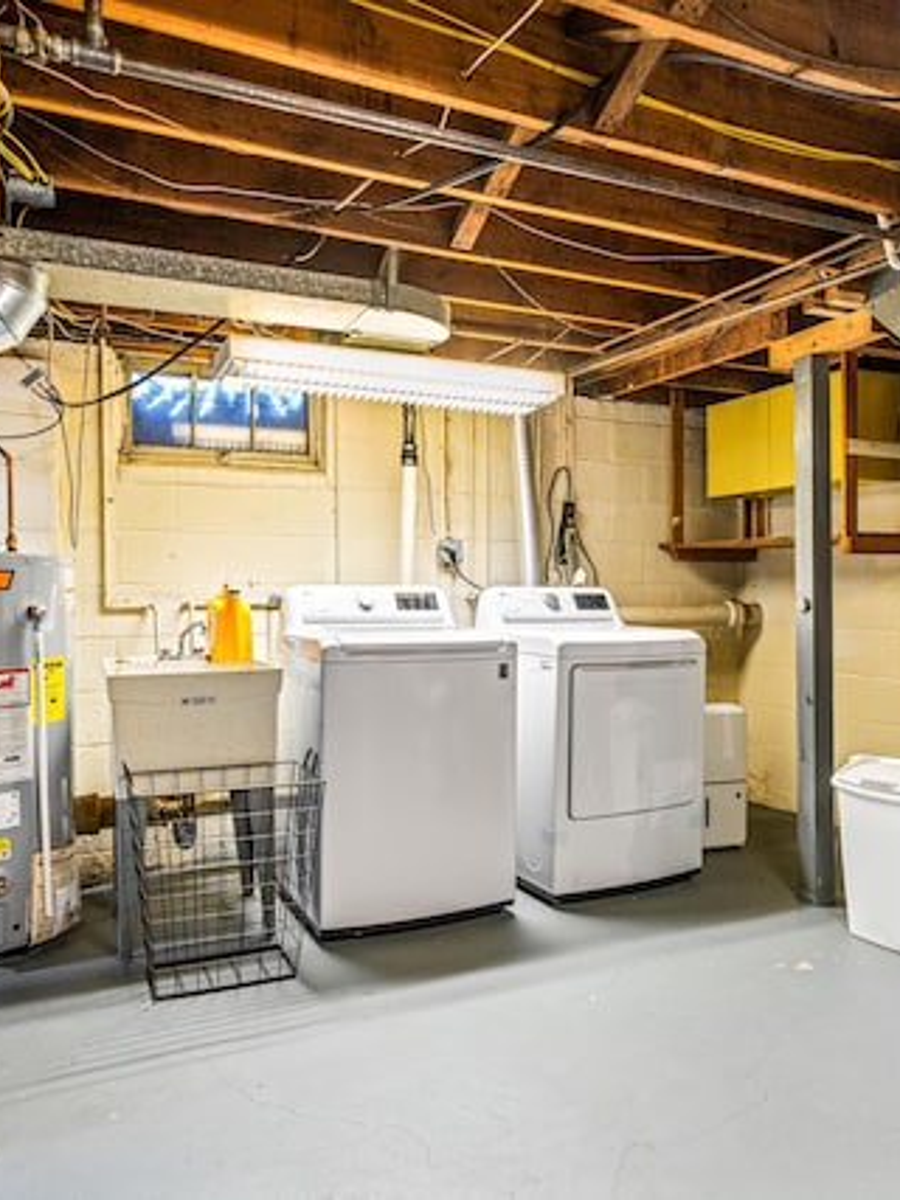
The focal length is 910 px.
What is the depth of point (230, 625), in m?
3.39
